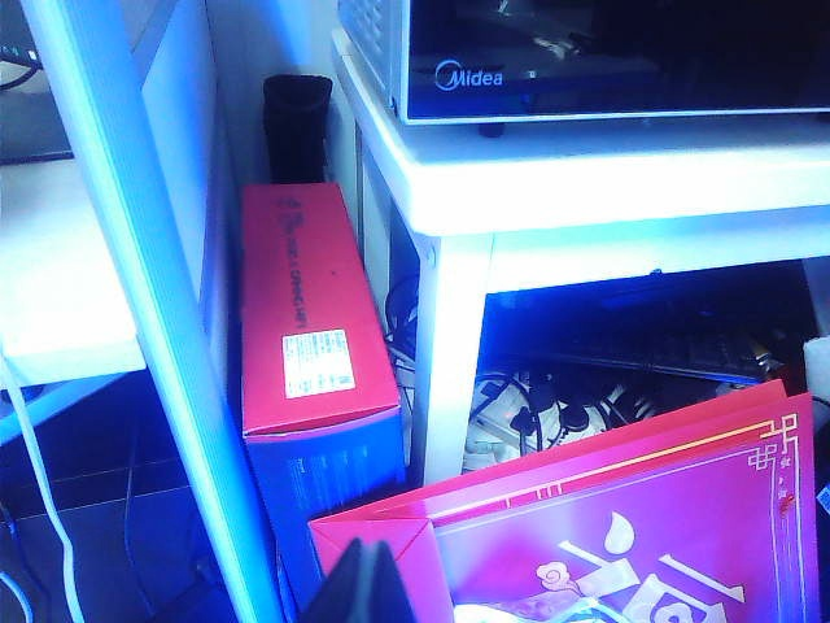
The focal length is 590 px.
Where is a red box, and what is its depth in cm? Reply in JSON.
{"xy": [311, 352], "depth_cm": 45.3}
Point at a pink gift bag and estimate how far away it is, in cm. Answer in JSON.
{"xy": [624, 518], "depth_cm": 47.4}
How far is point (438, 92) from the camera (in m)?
0.342
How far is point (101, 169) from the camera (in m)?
0.250
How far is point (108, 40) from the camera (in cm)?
25.6
